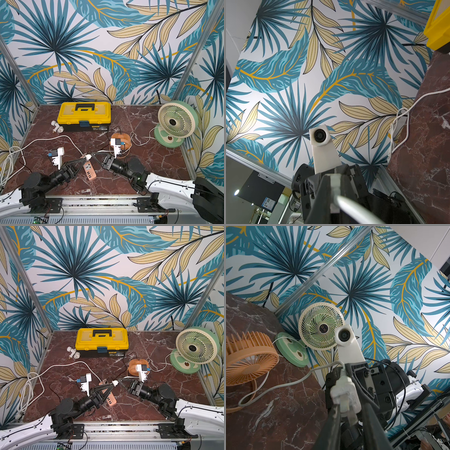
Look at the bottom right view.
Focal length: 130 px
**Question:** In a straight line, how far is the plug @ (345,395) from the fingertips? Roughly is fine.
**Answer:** ~0.01 metres.

